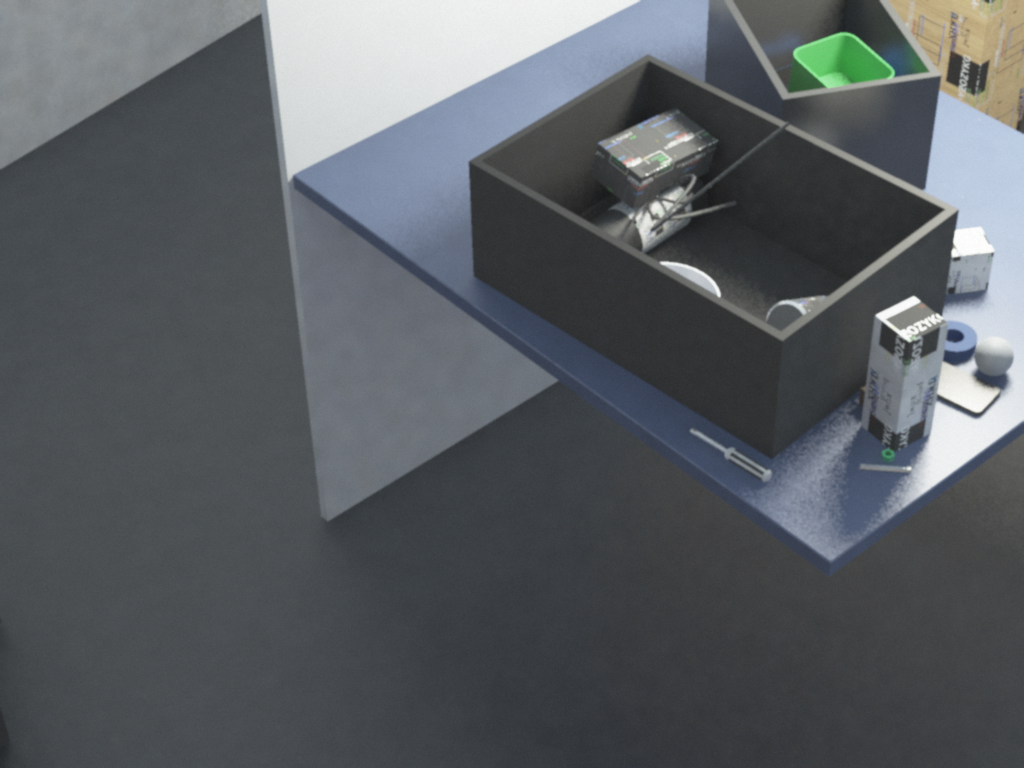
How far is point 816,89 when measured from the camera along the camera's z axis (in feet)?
10.386

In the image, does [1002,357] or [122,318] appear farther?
[122,318]

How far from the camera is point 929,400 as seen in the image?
9.347 feet

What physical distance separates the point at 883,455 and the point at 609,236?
49.4cm

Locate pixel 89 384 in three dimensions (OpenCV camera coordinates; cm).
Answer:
(-88.1, 0.1, 425.4)

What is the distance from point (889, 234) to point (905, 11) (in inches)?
64.98

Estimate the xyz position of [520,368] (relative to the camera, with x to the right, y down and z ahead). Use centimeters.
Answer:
(1.7, -3.1, 411.9)

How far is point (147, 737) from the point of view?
11.671 feet

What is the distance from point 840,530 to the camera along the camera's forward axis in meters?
2.763

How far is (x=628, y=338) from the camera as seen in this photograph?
2.973 m

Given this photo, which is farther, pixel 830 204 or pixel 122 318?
pixel 122 318

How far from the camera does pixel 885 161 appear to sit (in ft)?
10.748

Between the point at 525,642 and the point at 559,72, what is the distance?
1027 mm

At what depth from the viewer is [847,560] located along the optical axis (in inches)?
108.34

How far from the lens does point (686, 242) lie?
3.237 m

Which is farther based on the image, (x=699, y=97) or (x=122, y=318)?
(x=122, y=318)

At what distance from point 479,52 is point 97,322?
1.270 metres
